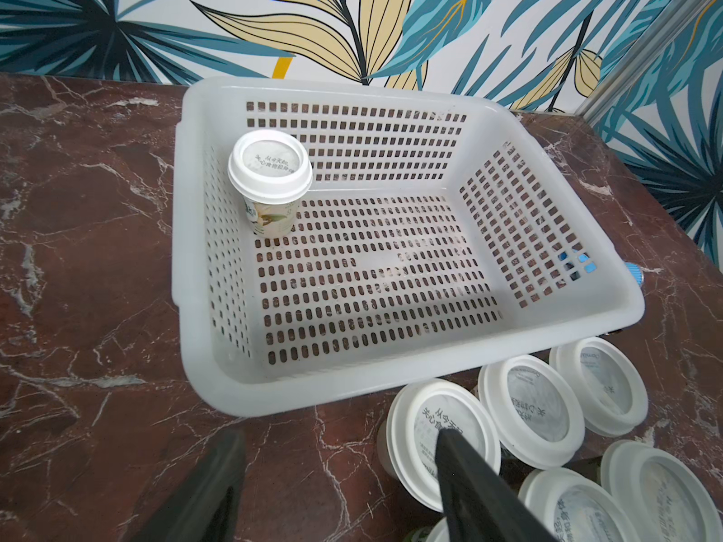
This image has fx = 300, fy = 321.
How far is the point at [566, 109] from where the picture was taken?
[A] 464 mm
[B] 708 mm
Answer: B
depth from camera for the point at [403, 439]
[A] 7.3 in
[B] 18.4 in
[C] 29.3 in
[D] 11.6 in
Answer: A
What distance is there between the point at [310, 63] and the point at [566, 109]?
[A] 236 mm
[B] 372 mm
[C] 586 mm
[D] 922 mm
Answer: C
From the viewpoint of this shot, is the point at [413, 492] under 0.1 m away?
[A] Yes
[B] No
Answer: B
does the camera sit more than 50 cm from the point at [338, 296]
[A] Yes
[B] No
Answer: B
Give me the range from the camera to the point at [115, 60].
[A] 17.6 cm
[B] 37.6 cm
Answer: B
